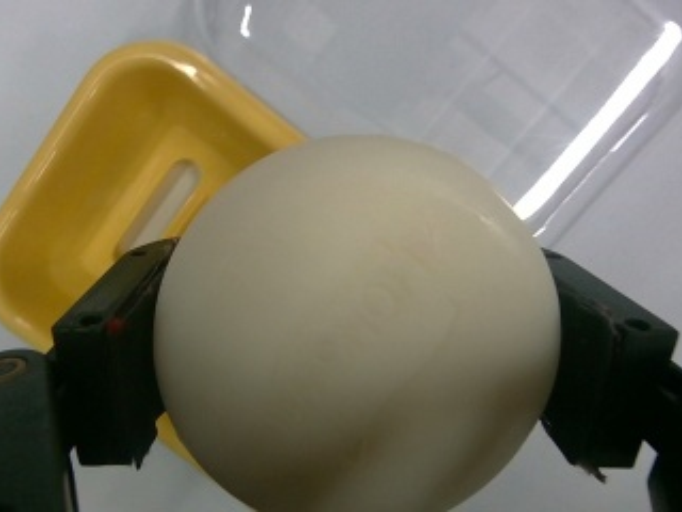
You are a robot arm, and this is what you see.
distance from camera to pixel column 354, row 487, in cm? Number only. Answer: 7.4
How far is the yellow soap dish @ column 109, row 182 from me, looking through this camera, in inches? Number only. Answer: 5.4
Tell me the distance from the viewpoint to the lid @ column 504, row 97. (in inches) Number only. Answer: 6.1
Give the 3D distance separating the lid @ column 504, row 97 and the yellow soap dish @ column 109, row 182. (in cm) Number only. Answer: 12.8
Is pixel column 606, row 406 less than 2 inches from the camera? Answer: No
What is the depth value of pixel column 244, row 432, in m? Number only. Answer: 0.073
